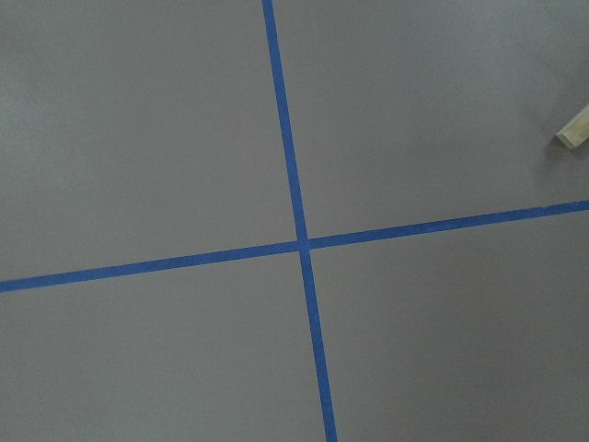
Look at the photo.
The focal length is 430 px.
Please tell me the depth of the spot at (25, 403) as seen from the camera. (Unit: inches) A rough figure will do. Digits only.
15
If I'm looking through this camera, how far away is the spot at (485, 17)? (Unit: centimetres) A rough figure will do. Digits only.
41
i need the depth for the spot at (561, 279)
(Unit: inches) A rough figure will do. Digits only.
15
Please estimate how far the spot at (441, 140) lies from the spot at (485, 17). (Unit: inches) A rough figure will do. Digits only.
5
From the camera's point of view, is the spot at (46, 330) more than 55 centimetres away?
no
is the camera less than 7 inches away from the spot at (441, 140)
no
